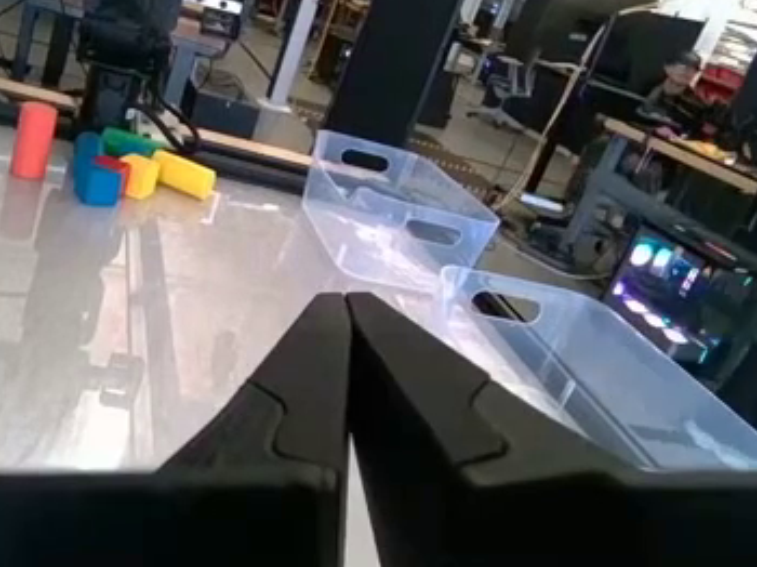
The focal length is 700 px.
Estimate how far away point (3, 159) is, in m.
0.632
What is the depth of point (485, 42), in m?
4.755
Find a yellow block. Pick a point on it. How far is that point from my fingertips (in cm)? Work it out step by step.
Where the fingertips would meet: pixel (345, 335), depth ~ 10.9 cm
Yellow block: pixel (187, 176), depth ~ 67.6 cm
Ahead = object depth - fingertip depth = 67.6 - 10.9 = 56.7 cm
Right of the fingertips ~ -9.9 cm
Down from the fingertips ~ -5.8 cm
Distance = sqrt(ahead**2 + right**2 + down**2) = sqrt(56.7**2 + (-9.9)**2 + (-5.8)**2) = 57.8 cm
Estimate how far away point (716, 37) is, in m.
4.573
